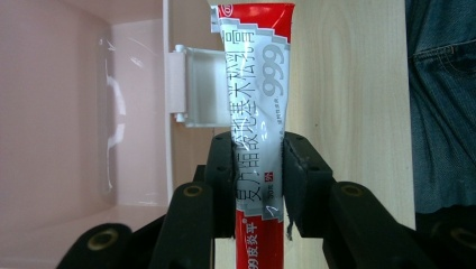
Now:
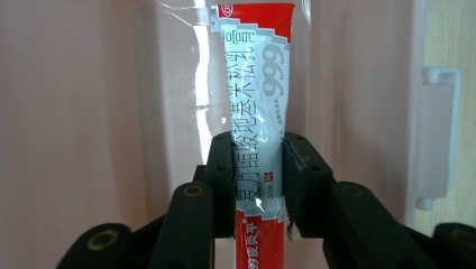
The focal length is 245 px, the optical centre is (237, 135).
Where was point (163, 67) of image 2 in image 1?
[116, 74]
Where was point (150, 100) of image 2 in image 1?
[106, 98]
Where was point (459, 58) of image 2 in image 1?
[325, 62]
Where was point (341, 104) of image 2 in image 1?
hidden
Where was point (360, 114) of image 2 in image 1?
hidden
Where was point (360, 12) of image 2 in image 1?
hidden
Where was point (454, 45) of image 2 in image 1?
[320, 53]
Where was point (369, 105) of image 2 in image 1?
hidden
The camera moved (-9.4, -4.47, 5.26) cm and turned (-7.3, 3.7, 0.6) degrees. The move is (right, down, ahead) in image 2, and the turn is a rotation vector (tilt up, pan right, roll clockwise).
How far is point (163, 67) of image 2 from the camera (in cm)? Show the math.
In image 1: (116, 74)
Lens distortion: small
Corrected for the turn = (116, 74) rotated by (7.3, -3.7, -0.6) degrees = (89, 38)
Parallax in x = 89 - 163 = -74 px
Pixels from centre = 89 - 237 = -148 px
Depth = (focal length * move right - pixels from centre * move ahead) / parallax = (245 * (-9.4) - (-148) * 5.26) / (-74) = (-2303 - (-778.48)) / (-74) = -1524.52 / (-74) = 20.6 cm
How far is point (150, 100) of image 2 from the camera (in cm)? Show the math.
In image 1: (106, 98)
Lens distortion: small
Corrected for the turn = (106, 98) rotated by (7.3, -3.7, -0.6) degrees = (80, 65)
Parallax in x = 80 - 150 = -70 px
Pixels from centre = 80 - 237 = -157 px
Depth = (focal length * move right - pixels from centre * move ahead) / parallax = (245 * (-9.4) - (-157) * 5.26) / (-70) = (-2303 - (-825.82)) / (-70) = -1477.18 / (-70) = 21.1 cm
